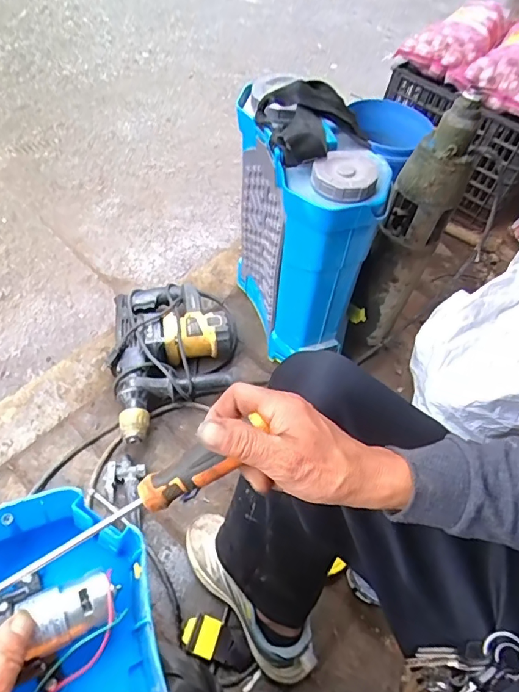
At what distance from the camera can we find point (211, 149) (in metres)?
2.02

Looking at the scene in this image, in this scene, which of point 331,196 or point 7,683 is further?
point 331,196

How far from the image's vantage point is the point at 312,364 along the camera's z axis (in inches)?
17.88

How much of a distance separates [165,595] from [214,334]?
49.2cm

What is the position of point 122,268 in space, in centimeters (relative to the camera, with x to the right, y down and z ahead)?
(-43.6, -24.8, 149.0)

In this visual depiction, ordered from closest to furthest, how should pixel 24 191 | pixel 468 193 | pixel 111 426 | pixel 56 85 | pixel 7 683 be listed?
pixel 7 683
pixel 111 426
pixel 468 193
pixel 24 191
pixel 56 85

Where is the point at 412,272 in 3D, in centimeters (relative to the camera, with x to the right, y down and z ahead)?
(30.5, -14.7, 93.5)

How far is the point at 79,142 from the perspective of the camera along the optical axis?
1937mm

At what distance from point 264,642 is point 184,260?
1144mm

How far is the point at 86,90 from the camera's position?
2332mm

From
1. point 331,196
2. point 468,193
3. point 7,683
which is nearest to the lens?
point 7,683

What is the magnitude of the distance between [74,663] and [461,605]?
0.33 m

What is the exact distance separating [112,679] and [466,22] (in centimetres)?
160.3

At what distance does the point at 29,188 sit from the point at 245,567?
1.60 m

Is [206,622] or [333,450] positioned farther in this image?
[206,622]

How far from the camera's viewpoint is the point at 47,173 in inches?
70.03

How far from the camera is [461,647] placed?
41.6cm

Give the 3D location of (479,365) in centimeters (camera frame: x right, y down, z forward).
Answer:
(43.9, 4.0, 93.4)

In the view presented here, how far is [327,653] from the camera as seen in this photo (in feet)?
2.48

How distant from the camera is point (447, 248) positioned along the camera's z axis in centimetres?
139.7

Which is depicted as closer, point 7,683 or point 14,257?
point 7,683

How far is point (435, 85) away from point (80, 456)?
1372 mm

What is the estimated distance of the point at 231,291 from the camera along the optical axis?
3.975 feet
